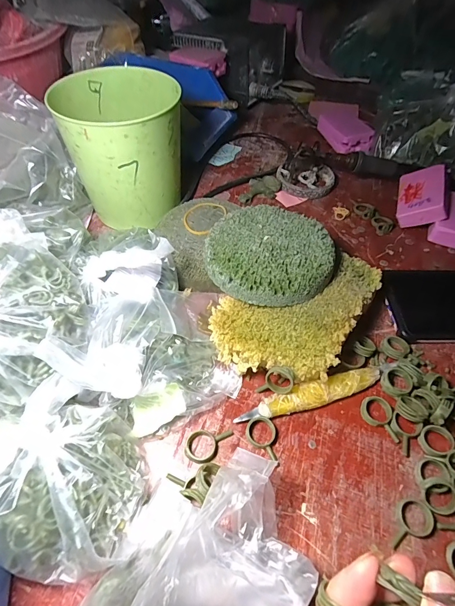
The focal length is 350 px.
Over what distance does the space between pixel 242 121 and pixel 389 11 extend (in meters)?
0.314

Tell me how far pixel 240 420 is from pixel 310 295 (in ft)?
0.352

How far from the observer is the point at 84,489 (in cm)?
19.5

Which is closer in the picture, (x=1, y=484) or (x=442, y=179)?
(x=1, y=484)

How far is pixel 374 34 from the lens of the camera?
0.586 meters

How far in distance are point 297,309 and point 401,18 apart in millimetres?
601

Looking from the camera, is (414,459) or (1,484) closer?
(1,484)

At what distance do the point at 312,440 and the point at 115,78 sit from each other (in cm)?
38.0

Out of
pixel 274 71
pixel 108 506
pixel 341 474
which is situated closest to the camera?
pixel 108 506

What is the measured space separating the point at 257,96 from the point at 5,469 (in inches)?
21.62

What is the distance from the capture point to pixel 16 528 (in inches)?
7.06

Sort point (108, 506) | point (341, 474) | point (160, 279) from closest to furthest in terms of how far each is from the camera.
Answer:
point (108, 506)
point (341, 474)
point (160, 279)

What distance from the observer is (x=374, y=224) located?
38.1 centimetres

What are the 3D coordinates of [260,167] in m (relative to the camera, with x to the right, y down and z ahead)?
(0.043, -0.177, 0.452)

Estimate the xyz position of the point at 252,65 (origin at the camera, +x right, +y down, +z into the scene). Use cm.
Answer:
(3.6, -34.2, 49.8)

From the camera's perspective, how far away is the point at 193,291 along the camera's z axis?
0.316m

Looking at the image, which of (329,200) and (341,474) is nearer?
(341,474)

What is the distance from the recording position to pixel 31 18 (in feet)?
1.416

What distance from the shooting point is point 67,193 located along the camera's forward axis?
1.146ft

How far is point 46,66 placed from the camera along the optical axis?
1.539ft

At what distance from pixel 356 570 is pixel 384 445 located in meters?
0.111

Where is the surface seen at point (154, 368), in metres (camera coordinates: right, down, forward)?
(-0.051, 0.046, 0.240)

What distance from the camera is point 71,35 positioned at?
489mm
